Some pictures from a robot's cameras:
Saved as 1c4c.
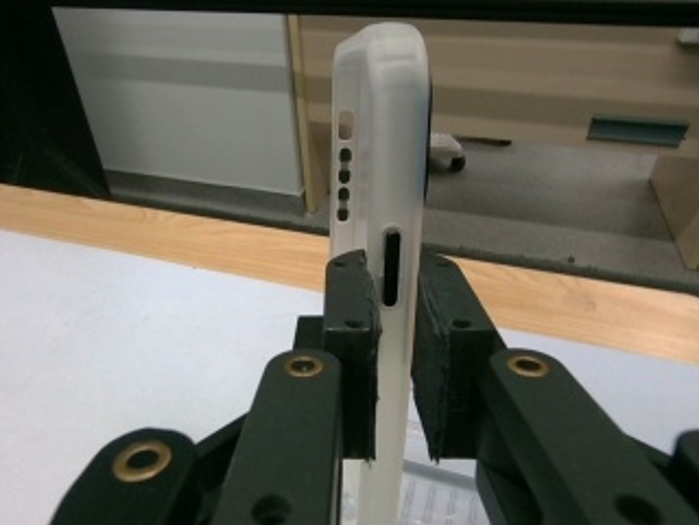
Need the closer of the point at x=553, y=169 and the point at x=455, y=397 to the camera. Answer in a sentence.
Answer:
The point at x=455, y=397 is closest.
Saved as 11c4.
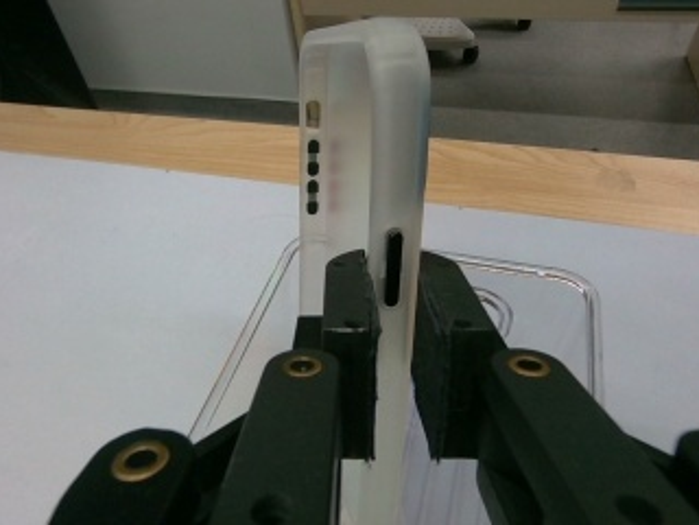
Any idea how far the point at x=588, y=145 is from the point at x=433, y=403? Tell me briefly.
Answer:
~145 cm
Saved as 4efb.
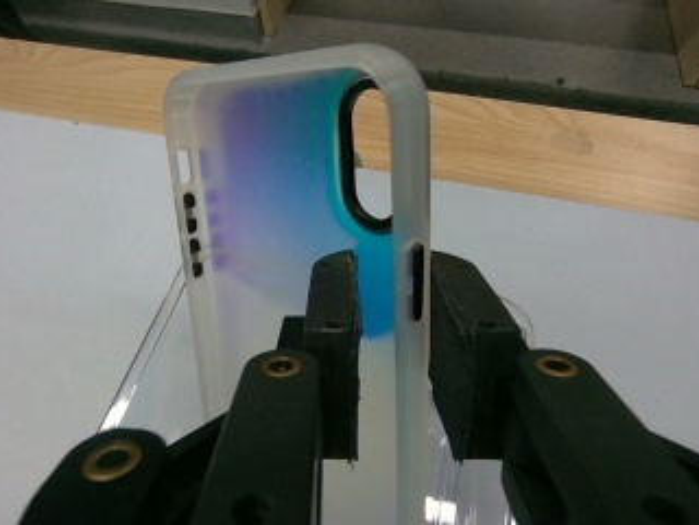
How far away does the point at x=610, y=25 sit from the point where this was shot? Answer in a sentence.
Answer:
It's 139 cm away.
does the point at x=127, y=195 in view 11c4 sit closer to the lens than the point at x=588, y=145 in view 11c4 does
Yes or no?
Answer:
yes
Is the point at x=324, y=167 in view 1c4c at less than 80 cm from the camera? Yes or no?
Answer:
no
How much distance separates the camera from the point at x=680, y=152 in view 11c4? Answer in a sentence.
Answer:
The camera is 127 cm from the point at x=680, y=152 in view 11c4.
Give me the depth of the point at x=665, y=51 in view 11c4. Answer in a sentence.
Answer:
It's roughly 164 cm from the lens.
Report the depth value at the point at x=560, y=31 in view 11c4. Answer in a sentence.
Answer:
The camera is 181 cm from the point at x=560, y=31 in view 11c4.
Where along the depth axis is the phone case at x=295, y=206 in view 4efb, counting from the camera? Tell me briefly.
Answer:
About 12 cm.
